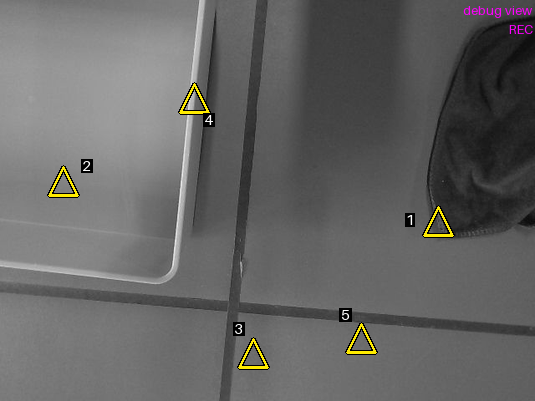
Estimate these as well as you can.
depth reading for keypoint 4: 9.7 inches
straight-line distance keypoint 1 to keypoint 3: 8.3 inches
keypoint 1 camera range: 13.7 inches
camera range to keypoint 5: 14.4 inches
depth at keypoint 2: 13.6 inches
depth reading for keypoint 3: 14.3 inches
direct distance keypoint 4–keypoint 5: 10.5 inches
